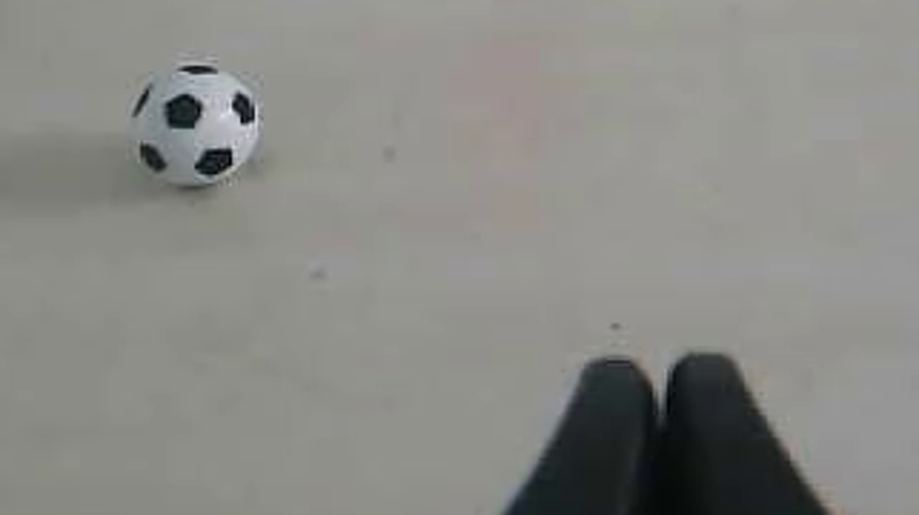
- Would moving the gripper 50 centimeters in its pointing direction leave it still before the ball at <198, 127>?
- nope
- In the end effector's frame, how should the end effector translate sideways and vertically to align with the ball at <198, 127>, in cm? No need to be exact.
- Go 13 centimeters left and 8 centimeters down.
